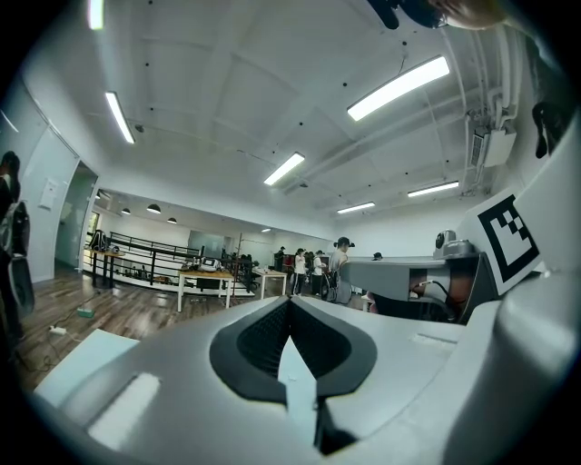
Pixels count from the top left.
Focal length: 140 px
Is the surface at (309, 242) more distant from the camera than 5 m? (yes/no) Yes.
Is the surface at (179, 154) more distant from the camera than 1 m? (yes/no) Yes.
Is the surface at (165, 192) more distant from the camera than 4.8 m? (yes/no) No.
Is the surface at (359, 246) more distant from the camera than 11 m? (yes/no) No.
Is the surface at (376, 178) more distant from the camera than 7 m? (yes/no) No.
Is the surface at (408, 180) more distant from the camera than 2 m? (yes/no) Yes.
